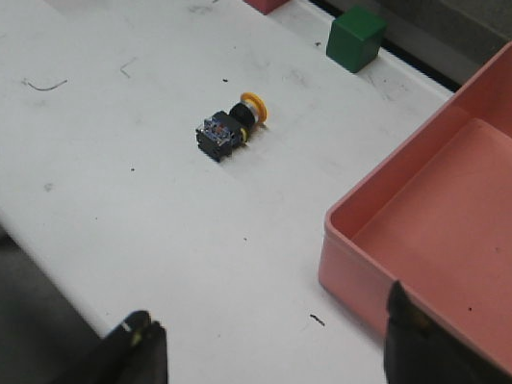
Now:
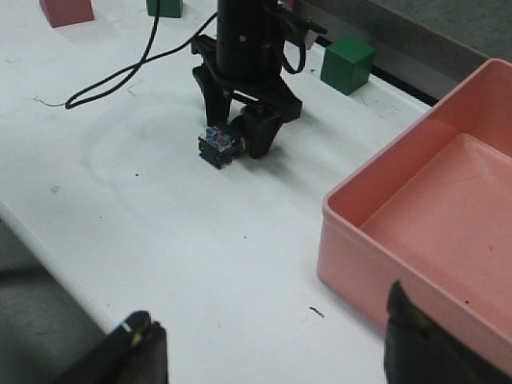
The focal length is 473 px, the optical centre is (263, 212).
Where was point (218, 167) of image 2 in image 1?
[218, 160]
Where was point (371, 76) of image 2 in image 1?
[380, 50]
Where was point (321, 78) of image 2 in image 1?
[327, 53]
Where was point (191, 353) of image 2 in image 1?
[190, 365]
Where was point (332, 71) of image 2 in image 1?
[339, 47]
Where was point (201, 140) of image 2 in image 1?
[199, 132]
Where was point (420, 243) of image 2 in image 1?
[425, 243]
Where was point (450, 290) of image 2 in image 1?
[455, 295]
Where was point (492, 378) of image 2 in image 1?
on the gripper
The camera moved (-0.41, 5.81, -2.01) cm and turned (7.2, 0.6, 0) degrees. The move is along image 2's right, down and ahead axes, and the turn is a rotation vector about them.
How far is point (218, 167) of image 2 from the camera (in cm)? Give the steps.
Match in image 1: (218, 160)
Lens distortion: small
Without the rotation = (218, 160) rotated by (-7.2, -0.6, 0) degrees = (213, 220)
Disparity in y = 220 - 167 = 53 px
Pixels from centre = 220 - 212 = 8 px
Depth = (focal length × move down - pixels from centre × move ahead) / disparity = (473 × 5.81 - 8 × (-2.01)) / 53 = (2748.13 - (-16.08)) / 53 = 2764.21 / 53 = 52.2 cm
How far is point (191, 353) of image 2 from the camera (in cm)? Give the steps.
Match in image 1: (190, 365)
Lens distortion: small
Without the rotation = (190, 365) rotated by (-7.2, -0.6, 0) degrees = (181, 434)
Disparity in y = 434 - 353 = 81 px
Pixels from centre = 434 - 212 = 222 px
Depth = (focal length × move down - pixels from centre × move ahead) / disparity = (473 × 5.81 - 222 × (-2.01)) / 81 = (2748.13 - (-446.22)) / 81 = 3194.35 / 81 = 39.4 cm
